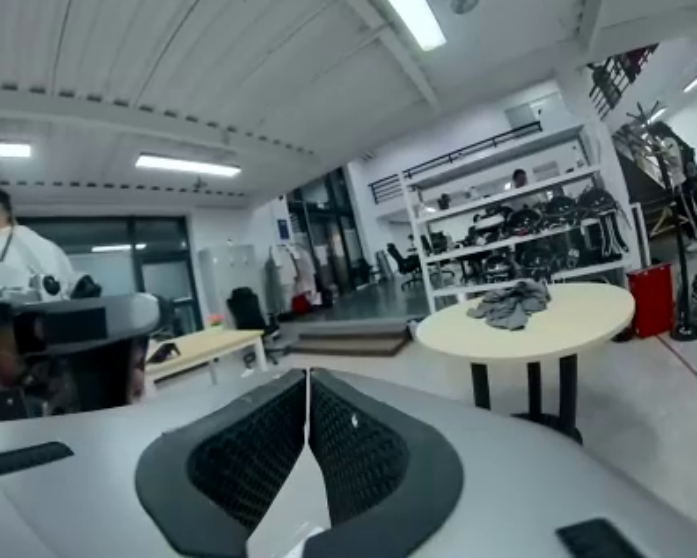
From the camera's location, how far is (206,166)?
2468 millimetres

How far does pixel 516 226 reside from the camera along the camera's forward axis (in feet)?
7.684

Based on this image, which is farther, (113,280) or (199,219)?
(199,219)

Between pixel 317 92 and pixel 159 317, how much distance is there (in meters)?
2.860

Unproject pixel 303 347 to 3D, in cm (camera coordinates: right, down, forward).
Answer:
(-64.3, 102.4, 385.5)

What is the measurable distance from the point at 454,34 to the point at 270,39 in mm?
1670

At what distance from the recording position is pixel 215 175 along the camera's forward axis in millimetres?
3556

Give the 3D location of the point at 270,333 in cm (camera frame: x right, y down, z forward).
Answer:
(-110.4, 80.4, 368.4)

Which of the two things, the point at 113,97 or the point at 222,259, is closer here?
the point at 113,97

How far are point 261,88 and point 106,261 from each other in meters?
3.403

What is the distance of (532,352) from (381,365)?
7.356ft

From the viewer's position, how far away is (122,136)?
1.895 metres

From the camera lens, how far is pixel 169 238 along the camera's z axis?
384.3cm

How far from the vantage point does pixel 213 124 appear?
225.4 cm

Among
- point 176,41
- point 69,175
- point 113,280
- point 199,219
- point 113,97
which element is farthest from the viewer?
point 199,219

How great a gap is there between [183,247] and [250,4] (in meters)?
3.950

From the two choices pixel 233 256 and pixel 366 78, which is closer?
pixel 366 78

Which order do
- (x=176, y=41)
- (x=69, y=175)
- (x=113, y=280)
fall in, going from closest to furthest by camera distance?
(x=176, y=41)
(x=69, y=175)
(x=113, y=280)

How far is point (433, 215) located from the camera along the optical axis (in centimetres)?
264.3

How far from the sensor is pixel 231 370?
3437 millimetres

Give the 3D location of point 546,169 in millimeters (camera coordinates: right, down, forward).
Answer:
(5429, -2716, 6072)

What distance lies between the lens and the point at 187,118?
6.607 feet

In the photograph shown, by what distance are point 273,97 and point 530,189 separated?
2.580 m
